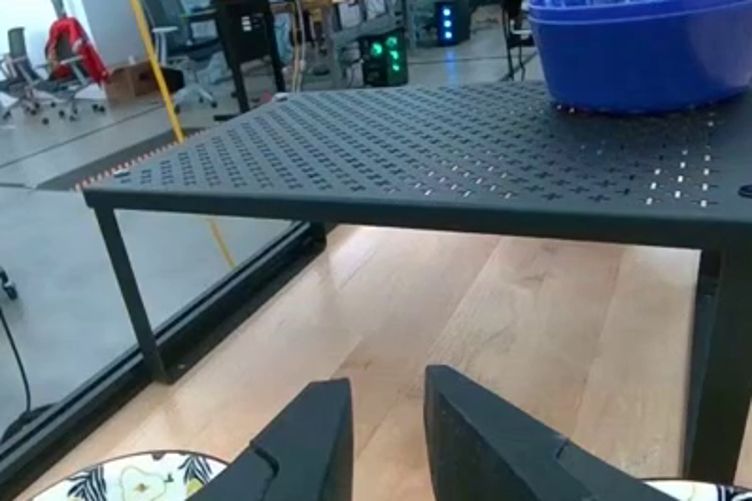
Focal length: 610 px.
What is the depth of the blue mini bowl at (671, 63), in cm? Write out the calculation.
Physical size ≈ 4.3 cm
Edge pixels: (664, 16), (676, 110)
Size in pixels = sqrt((676 - 664)^2 + (110 - 16)^2) = 95 px
Depth = focal length * physical size / size in pixels = 610 * 4.3 / 95 = 27.6 cm
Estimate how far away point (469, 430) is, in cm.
8.0
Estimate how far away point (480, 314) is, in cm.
41.1
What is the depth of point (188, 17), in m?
3.32
